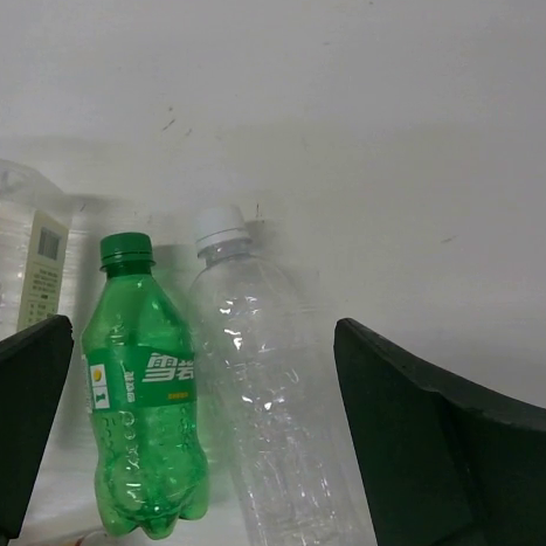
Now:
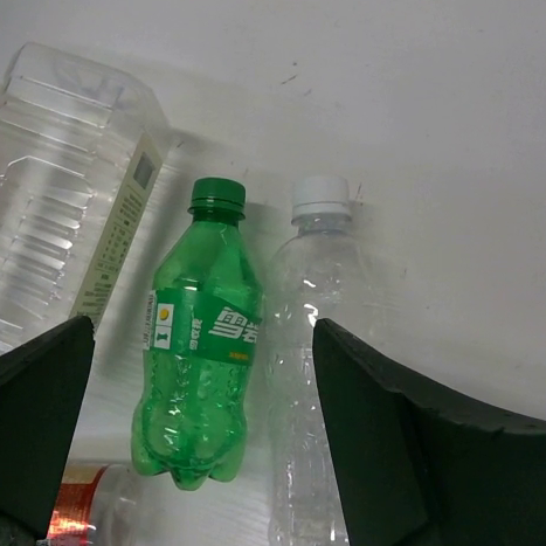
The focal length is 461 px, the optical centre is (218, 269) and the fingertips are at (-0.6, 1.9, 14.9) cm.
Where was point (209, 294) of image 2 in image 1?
[135, 345]
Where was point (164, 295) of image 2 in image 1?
[93, 357]
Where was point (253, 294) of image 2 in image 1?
[178, 332]
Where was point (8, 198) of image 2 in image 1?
out of view
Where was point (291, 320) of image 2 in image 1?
[217, 349]
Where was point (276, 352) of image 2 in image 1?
[211, 382]
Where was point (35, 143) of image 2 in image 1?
out of view
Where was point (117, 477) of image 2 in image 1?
[95, 544]
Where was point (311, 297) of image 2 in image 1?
[232, 321]
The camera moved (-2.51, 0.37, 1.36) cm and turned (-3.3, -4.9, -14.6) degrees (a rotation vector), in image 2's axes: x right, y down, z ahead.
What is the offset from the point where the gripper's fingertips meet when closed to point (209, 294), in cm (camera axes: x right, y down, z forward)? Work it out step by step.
In image 1: (135, 345)
Lens distortion: small
Without the rotation = (135, 345) rotated by (3.3, 4.9, 14.6) degrees = (162, 300)
Disparity in x = 162 − 209 = -47 px
Pixels from centre = 162 − 218 = -56 px
Depth = (focal length × move right − pixels from centre × move ahead) / disparity = (461 × (-2.51) − (-56) × 1.36) / (-47) = (-1157.11 − (-76.16)) / (-47) = -1080.95 / (-47) = 23.0 cm
Right of the camera = (x − centre x) × depth / focal length = (209 − 218) × 23.0 / 461 = -0.4 cm
Down from the camera = (y − centre y) × depth / focal length = (294 − 269) × 23.0 / 461 = 1.2 cm
Offset = (right, down, depth) − fingertips = (-0.4, 1.2, 23.0) − (-0.6, 1.9, 14.9) = (0.2, -0.7, 8.1) cm
If I closed now, would that point be between the fingertips? no
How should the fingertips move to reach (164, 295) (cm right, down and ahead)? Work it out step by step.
In image 1: (93, 357)
Lens distortion: small
Without the rotation = (93, 357) rotated by (3.3, 4.9, 14.6) degrees = (121, 300)
Disparity in x = 121 − 164 = -43 px
Pixels from centre = 121 − 218 = -97 px
Depth = (focal length × move right − pixels from centre × move ahead) / disparity = (461 × (-2.51) − (-97) × 1.36) / (-43) = (-1157.11 − (-131.92)) / (-43) = -1025.19 / (-43) = 23.8 cm
Right of the camera = (x − centre x) × depth / focal length = (164 − 218) × 23.8 / 461 = -2.8 cm
Down from the camera = (y − centre y) × depth / focal length = (295 − 269) × 23.8 / 461 = 1.3 cm
Offset = (right, down, depth) − fingertips = (-2.8, 1.3, 23.8) − (-0.6, 1.9, 14.9) = (-2.2, -0.6, 8.9) cm
If I closed now, would that point be between the fingertips? no
